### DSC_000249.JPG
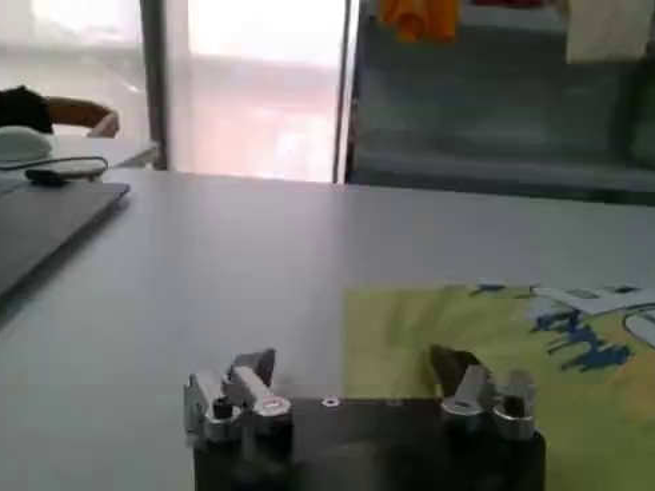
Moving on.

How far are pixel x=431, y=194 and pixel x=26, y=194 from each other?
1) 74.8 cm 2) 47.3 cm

2) 47.3 cm

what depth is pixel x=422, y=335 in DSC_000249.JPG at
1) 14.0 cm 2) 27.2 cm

2) 27.2 cm

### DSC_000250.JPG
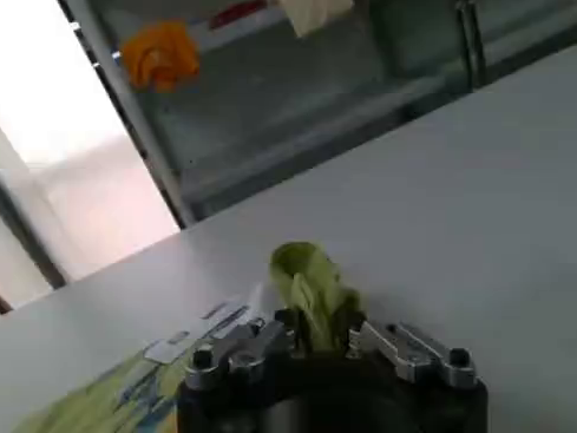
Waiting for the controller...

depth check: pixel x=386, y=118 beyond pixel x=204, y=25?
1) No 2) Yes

2) Yes

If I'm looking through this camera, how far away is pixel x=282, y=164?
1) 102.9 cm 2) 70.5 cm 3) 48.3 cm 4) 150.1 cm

4) 150.1 cm

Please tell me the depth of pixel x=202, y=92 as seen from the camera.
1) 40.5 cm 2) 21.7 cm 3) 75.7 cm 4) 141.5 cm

4) 141.5 cm

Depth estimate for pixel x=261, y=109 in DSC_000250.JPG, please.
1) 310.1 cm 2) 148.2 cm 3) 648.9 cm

2) 148.2 cm

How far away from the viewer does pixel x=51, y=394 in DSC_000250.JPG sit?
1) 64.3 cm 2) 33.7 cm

2) 33.7 cm

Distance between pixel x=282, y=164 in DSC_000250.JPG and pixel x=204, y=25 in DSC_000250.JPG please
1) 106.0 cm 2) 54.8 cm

2) 54.8 cm

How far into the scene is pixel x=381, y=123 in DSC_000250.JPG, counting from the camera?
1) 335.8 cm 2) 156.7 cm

2) 156.7 cm

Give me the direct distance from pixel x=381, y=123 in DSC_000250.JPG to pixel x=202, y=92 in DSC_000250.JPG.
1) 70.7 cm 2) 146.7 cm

1) 70.7 cm

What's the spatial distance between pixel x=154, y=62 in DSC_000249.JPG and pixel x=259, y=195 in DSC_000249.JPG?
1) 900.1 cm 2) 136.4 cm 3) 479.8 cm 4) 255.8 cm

2) 136.4 cm

